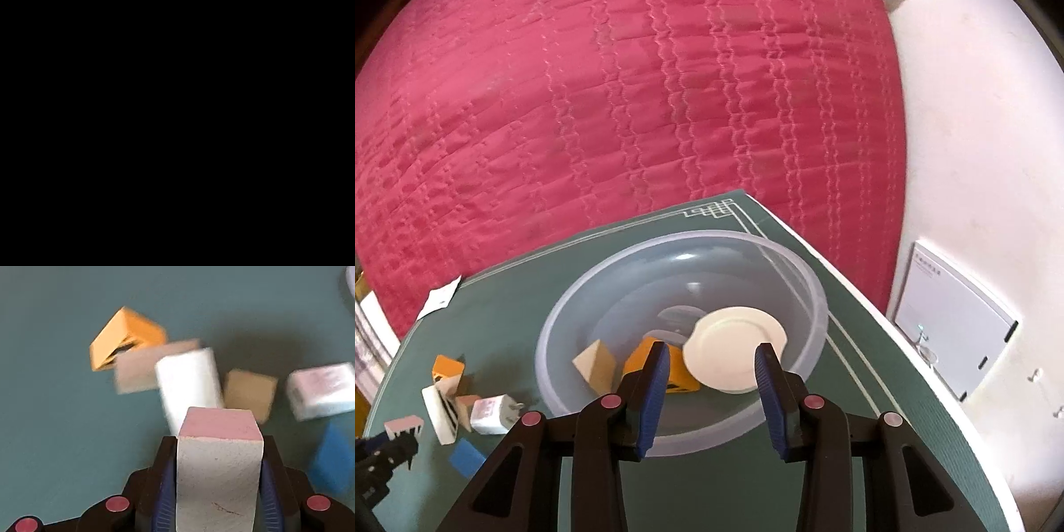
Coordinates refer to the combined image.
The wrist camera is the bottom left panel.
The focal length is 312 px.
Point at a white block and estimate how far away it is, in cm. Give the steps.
Location: (191, 389)
Edges: (160, 398), (220, 384)
Size in the image = sqrt((220 - 160)^2 + (398 - 384)^2) = 62 px
True size: about 3.4 cm
Distance from the camera = focal length * true size / size in the image = 312 * 3.4 / 62 = 17.1 cm
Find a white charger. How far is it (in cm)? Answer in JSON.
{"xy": [326, 389], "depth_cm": 18.4}
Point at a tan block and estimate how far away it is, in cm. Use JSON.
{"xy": [138, 369], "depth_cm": 19.8}
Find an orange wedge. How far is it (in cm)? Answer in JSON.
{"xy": [125, 341], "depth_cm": 20.3}
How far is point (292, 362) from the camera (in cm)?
22.8
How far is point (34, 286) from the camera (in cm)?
29.2
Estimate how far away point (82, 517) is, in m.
0.071
